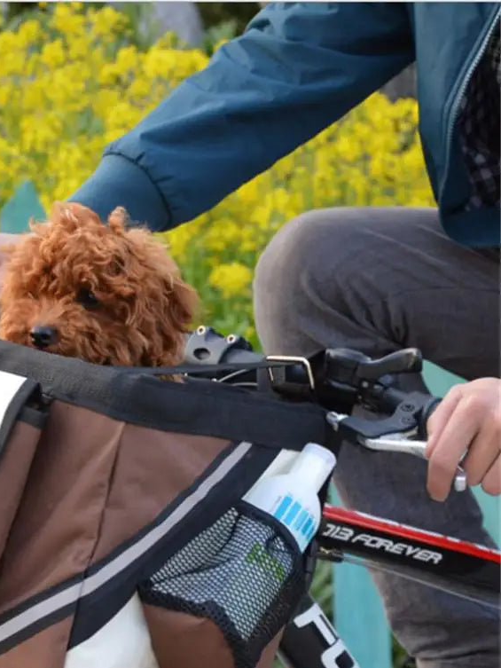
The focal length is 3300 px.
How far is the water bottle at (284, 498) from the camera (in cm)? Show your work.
Edges: (333, 454), (274, 519)
Physical size ≈ 7.1 cm
Size in pixels = sqrt((333 - 274)^2 + (519 - 454)^2) = 88 px
Depth = focal length * physical size / size in pixels = 3300 * 7.1 / 88 = 266.2 cm
